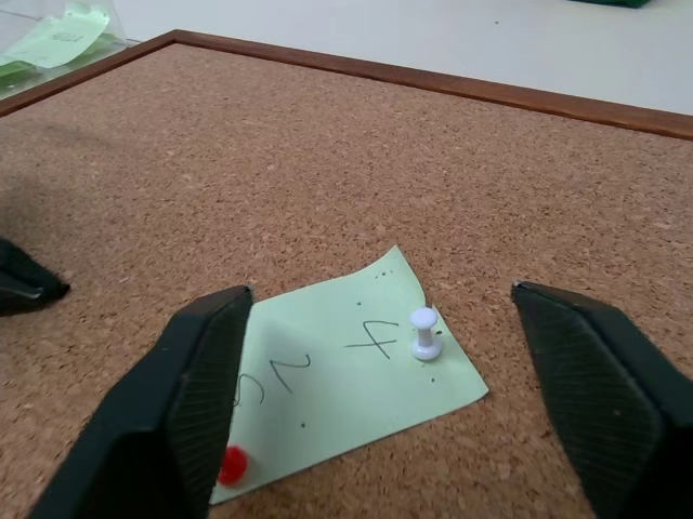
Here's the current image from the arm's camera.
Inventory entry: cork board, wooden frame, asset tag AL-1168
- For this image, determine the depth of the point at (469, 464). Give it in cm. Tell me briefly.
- 8.9 centimetres from the camera.
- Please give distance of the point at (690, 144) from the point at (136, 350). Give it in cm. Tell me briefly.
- Just about 21.3 centimetres.
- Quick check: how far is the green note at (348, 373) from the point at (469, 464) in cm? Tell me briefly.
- Around 3.4 centimetres, point to point.
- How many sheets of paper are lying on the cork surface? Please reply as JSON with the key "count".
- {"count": 1}
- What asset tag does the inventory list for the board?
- The board's asset tag is AL-1168.
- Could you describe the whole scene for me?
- A cork board with a brown wooden edge lies on a white surface, and a pale green note with dark handwriting rests on it. A white push pin stands in the note and a red one is near its lower left corner. Two dark ridged gripper fingers reach in from the bottom of the view.
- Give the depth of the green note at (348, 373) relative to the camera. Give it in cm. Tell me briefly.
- Somewhere near 10.6 centimetres.
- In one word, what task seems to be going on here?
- Pinning
